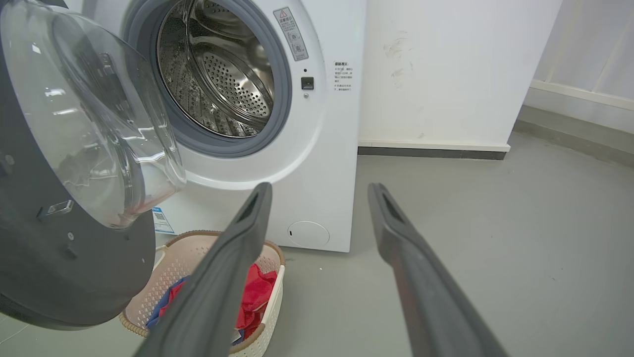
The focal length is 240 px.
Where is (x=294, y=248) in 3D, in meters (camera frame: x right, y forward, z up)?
(-0.061, 0.731, -0.221)

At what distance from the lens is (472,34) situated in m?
0.839

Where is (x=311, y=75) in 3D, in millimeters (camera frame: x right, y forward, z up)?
(-5, 438, 177)

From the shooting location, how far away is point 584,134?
115.1 centimetres

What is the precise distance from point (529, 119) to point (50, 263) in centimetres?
180.1

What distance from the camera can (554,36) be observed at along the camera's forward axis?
1178 mm

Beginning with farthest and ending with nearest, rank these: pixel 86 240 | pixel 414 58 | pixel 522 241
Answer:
pixel 414 58, pixel 522 241, pixel 86 240

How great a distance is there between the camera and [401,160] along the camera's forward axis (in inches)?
43.80

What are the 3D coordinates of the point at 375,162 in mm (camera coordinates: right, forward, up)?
(273, 1108, 56)

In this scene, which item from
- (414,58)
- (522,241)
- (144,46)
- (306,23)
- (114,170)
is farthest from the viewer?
(414,58)

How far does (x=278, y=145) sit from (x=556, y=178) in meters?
1.141

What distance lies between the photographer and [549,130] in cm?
120.8

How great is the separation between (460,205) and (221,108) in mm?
918

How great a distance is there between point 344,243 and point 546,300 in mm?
511

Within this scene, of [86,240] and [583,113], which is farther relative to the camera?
[583,113]

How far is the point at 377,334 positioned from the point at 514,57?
1027 mm

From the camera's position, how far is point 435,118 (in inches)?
40.16

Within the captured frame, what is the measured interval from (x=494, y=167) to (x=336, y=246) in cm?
83.0

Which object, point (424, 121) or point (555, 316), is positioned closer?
point (555, 316)

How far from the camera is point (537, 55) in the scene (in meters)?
0.843

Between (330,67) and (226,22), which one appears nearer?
(330,67)

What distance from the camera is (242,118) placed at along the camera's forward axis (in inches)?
35.64

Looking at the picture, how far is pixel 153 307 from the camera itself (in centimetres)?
52.9
